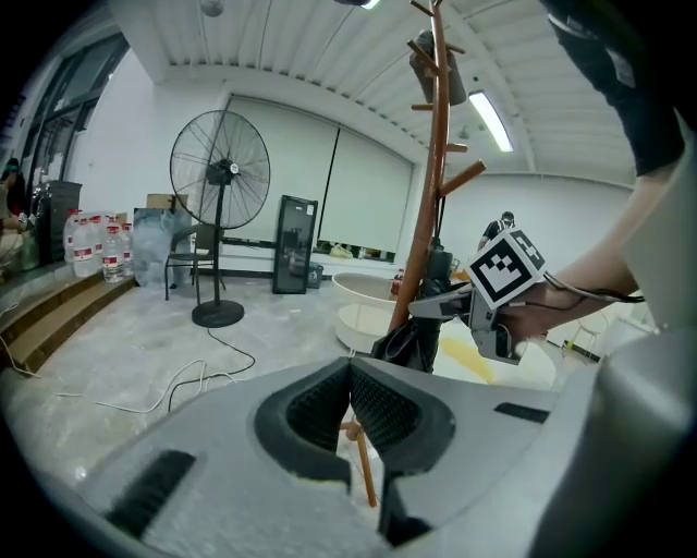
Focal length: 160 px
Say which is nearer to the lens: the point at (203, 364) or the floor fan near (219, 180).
the point at (203, 364)
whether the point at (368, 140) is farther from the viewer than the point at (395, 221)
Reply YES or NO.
NO
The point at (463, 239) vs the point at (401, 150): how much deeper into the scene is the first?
0.45 m
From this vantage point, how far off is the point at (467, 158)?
2.51 m
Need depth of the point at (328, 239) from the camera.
2.68 m
